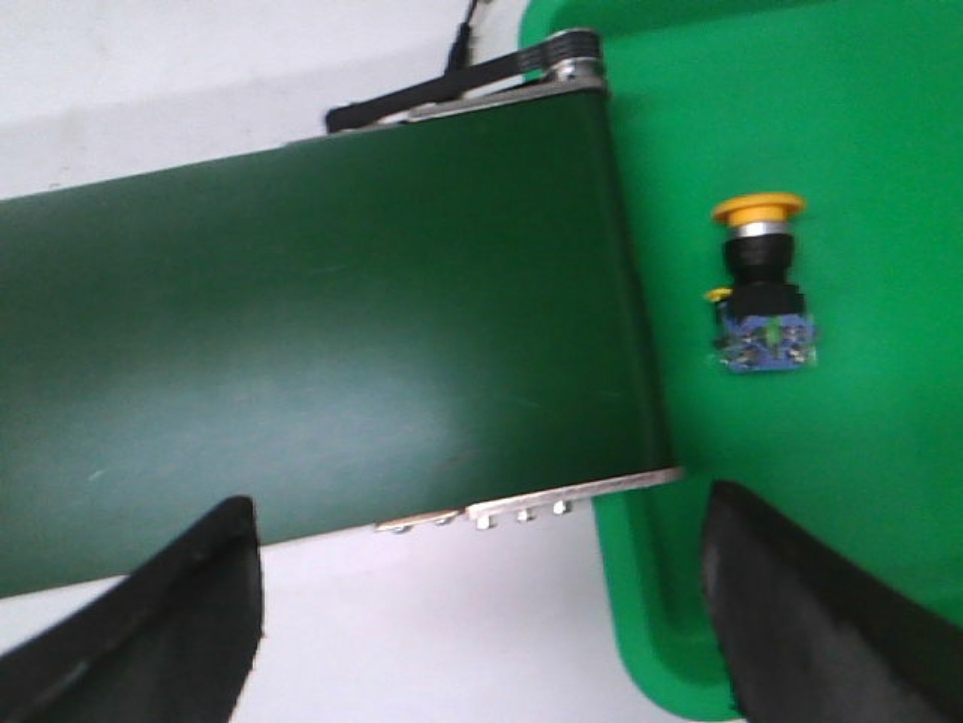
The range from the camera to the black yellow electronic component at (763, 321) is 31.4 cm.
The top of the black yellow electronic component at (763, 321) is 3.4 cm above the table.
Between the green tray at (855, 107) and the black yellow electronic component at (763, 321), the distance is 12.9 cm.
